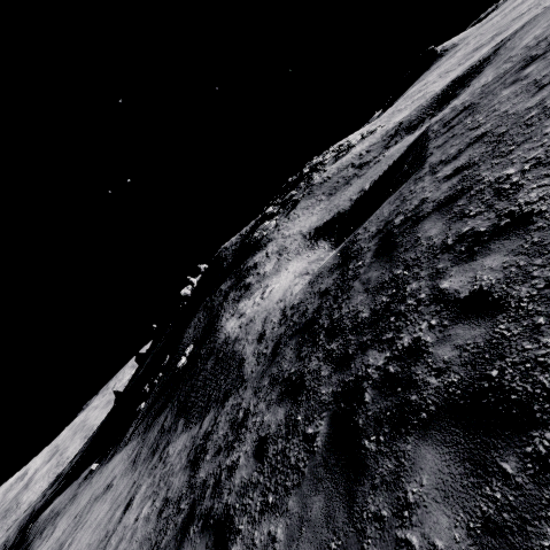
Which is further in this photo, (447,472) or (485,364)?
(485,364)

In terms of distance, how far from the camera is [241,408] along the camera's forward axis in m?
8.64

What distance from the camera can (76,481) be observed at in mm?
36065

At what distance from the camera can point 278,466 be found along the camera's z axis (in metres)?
4.98

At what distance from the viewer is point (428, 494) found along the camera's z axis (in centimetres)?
255

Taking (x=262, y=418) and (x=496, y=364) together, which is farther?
(x=262, y=418)

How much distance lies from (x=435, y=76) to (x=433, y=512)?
51.6m

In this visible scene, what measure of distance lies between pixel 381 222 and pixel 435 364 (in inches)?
236

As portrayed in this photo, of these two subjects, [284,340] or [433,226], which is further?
[284,340]

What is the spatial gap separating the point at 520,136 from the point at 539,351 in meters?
4.28

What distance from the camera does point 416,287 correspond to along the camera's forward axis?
474cm

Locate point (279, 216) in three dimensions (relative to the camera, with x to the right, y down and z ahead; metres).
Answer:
(0.60, -5.78, 35.46)

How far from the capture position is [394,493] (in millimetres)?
2846

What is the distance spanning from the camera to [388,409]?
11.8 ft

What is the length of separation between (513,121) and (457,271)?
3768mm

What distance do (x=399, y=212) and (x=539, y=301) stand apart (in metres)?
5.59

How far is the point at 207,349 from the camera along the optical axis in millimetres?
19763

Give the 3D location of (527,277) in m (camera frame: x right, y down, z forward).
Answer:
(2.18, 0.02, 2.97)

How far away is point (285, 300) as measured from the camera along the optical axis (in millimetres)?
13256

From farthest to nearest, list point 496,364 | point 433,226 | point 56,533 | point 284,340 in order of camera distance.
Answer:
point 56,533, point 284,340, point 433,226, point 496,364

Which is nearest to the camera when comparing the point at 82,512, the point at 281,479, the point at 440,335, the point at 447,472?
the point at 447,472

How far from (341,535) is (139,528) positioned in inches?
304

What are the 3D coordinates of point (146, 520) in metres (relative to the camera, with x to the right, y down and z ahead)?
(-2.83, 5.50, 9.00)
